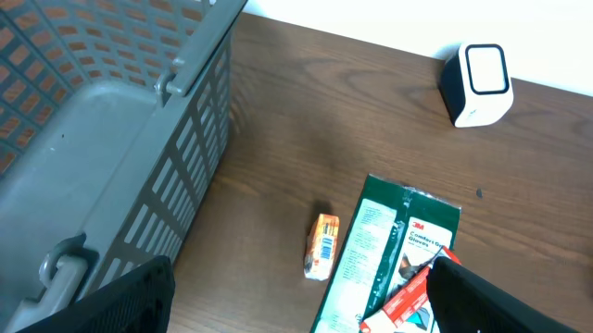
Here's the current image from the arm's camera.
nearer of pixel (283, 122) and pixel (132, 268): pixel (132, 268)
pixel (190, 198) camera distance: 12.5 inches
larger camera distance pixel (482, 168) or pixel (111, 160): pixel (482, 168)
